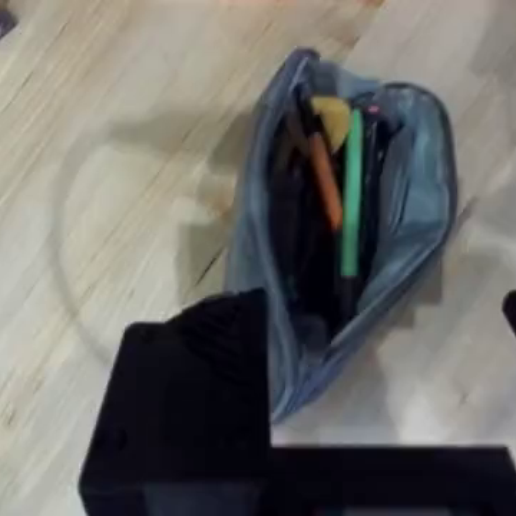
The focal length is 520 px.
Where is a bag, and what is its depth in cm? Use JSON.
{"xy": [310, 353], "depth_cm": 28.0}
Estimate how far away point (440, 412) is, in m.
0.388
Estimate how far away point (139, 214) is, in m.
0.361
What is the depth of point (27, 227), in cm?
35.6
